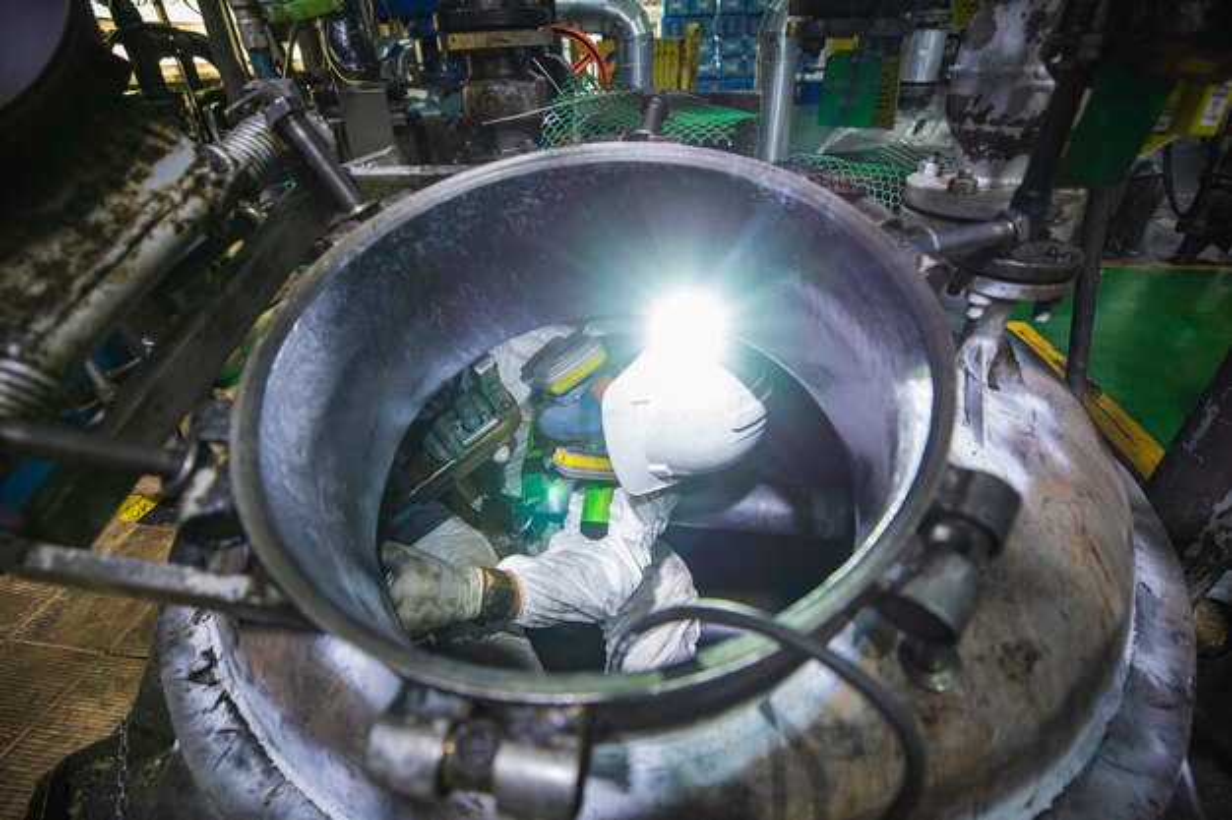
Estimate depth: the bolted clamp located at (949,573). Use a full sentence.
The bolted clamp located at (949,573) sits 46.0 centimetres from the camera.
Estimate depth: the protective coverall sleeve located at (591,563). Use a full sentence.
The protective coverall sleeve located at (591,563) sits 97.5 centimetres from the camera.
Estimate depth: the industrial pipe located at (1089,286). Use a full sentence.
The industrial pipe located at (1089,286) sits 82.6 centimetres from the camera.
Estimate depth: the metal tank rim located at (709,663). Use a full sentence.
The metal tank rim located at (709,663) sits 46.9 centimetres from the camera.
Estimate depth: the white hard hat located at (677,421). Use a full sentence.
The white hard hat located at (677,421) sits 94.5 centimetres from the camera.
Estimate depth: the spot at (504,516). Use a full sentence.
The spot at (504,516) sits 116.7 centimetres from the camera.
